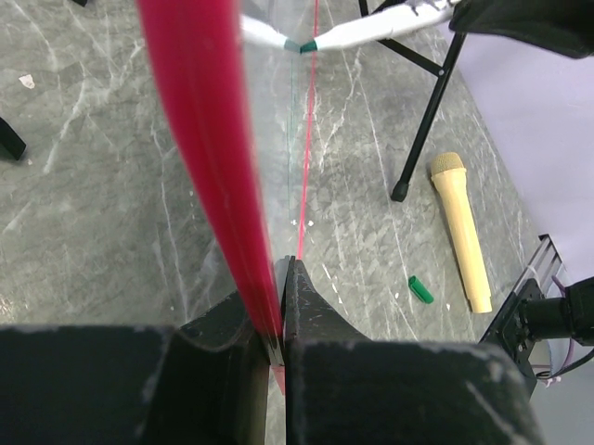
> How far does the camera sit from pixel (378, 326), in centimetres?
39.3 cm
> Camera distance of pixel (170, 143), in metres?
0.305 m
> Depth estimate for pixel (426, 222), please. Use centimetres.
51.0 cm
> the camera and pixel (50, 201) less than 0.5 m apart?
Yes
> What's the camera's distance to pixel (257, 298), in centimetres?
8.1 cm
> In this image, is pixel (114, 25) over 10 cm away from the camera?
Yes
